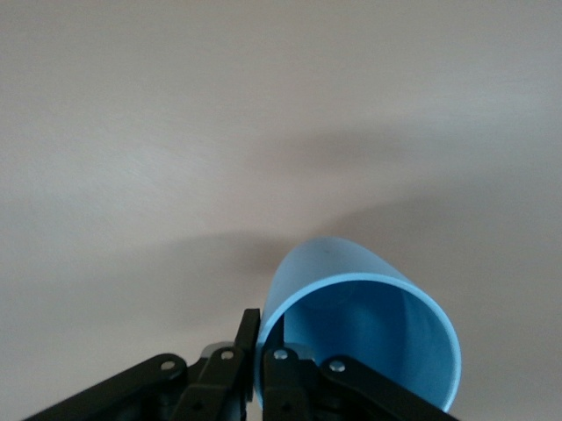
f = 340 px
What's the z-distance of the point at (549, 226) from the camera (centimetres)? 29.4
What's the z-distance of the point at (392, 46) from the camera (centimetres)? 26.7
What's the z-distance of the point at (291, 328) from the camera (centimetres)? 19.8
